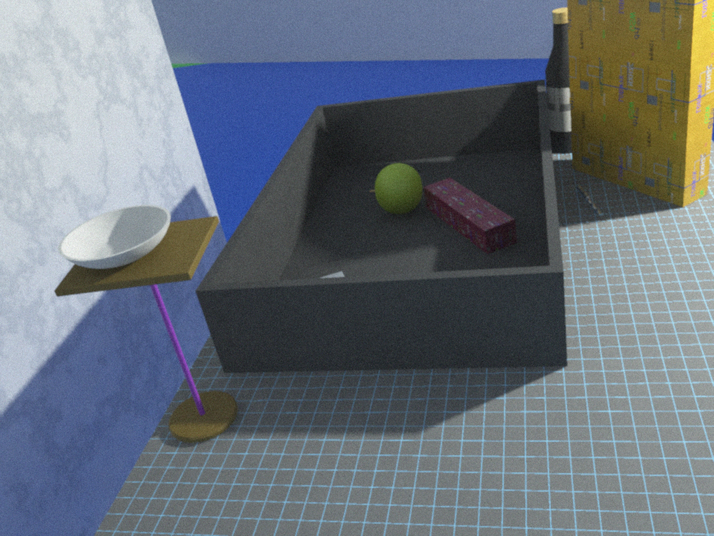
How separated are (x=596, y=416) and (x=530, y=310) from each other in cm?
12.2

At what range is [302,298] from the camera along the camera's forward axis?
0.793m

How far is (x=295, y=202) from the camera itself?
3.701 feet

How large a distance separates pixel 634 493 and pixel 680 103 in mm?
553

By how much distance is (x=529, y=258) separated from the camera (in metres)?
0.966

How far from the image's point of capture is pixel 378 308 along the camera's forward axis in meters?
0.782

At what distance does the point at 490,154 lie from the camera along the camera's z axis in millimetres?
1279

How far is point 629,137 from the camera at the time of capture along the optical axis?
3.429ft

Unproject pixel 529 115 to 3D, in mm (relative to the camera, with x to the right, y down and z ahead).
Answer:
(294, -261, 1236)

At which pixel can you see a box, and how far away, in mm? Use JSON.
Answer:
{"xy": [471, 215], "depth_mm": 1018}

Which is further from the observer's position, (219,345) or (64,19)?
(64,19)

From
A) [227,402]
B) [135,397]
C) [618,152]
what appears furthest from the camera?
[135,397]

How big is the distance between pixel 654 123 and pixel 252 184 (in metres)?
2.760

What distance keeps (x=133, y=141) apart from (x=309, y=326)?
656mm

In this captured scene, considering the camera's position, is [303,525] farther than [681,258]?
No

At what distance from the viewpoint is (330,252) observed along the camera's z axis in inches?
42.46

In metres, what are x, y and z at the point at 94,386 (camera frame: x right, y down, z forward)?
(-0.414, 0.187, 1.139)

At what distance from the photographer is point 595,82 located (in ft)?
3.475
